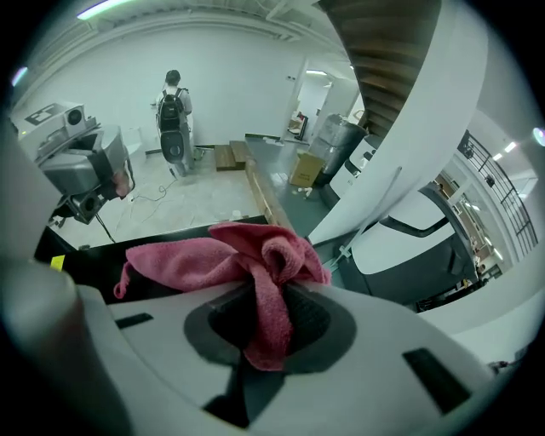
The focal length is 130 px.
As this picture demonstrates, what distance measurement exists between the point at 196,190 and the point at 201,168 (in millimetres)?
605

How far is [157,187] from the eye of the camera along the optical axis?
5.339 ft

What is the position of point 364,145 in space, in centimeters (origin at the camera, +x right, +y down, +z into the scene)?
(102.7, -77.4, 111.7)

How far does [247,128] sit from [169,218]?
97.58 inches

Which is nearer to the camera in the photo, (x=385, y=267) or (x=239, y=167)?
(x=385, y=267)

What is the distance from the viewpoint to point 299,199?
172.3 centimetres

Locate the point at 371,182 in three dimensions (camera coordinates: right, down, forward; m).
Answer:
(0.621, -0.203, 0.654)

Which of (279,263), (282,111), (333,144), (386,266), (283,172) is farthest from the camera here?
(282,111)

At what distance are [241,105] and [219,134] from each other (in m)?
0.78

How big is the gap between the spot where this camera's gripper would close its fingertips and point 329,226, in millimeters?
1026

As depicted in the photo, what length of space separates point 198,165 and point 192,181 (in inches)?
19.02

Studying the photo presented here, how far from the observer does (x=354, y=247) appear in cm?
101.9

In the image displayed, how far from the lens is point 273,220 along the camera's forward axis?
1429 mm

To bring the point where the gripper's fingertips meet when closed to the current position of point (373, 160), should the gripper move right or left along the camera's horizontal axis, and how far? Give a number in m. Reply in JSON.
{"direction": "right", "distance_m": 0.599}

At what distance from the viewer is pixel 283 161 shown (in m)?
2.36

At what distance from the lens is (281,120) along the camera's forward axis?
105.99 inches

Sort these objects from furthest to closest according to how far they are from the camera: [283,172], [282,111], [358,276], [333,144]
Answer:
1. [282,111]
2. [283,172]
3. [333,144]
4. [358,276]

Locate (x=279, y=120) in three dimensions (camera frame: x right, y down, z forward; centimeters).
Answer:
(23.2, -230.2, 268.1)

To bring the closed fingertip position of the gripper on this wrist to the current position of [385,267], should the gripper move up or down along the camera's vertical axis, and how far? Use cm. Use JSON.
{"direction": "down", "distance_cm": 33.7}

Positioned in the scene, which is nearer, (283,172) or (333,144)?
(333,144)

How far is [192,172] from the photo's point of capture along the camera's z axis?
199.3cm

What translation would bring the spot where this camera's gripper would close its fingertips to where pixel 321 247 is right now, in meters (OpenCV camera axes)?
(0.565, 0.290, 1.215)

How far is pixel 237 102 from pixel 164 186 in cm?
213.7

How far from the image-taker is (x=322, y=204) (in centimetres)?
175.1

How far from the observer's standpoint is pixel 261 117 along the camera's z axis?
2481 mm

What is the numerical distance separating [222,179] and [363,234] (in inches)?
83.14
